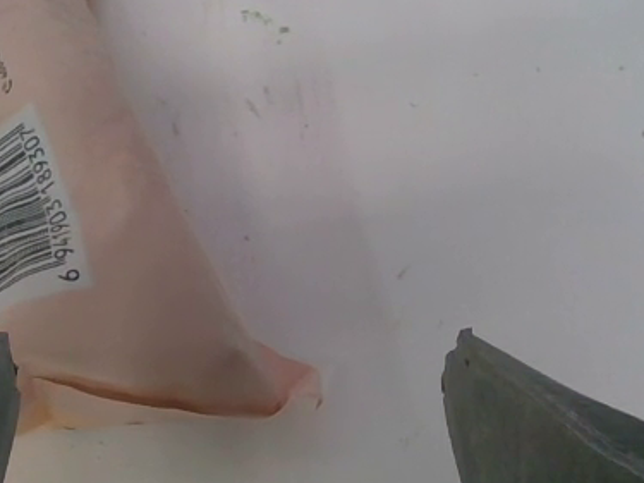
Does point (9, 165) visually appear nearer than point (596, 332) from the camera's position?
Yes

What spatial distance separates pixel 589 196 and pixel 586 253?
2.3 centimetres

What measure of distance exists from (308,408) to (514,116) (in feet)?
0.44

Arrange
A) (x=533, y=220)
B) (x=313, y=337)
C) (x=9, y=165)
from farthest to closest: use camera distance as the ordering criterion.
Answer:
(x=533, y=220) > (x=313, y=337) > (x=9, y=165)

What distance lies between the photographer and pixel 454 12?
0.31 metres

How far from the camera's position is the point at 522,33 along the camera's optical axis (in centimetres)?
30.1

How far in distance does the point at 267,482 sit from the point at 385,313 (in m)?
0.07

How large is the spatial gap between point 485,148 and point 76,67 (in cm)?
14.4

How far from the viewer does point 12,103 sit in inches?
8.71

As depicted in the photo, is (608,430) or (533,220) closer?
(608,430)

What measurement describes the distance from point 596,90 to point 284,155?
0.12 m

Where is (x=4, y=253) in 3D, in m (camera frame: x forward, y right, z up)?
(0.195, -0.087, -0.003)

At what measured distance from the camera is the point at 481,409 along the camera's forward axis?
130mm

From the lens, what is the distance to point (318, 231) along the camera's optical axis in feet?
0.84

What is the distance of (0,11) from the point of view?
238mm

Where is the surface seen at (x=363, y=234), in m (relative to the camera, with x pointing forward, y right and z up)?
(0.255, 0.013, 0.002)

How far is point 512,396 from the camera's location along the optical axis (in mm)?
116

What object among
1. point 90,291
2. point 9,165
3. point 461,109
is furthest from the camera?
point 461,109

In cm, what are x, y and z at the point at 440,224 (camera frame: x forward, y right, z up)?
(25.7, 3.9, 0.6)

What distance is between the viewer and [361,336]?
0.24 meters

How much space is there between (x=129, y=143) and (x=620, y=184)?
0.17 metres

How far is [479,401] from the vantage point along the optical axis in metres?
0.13
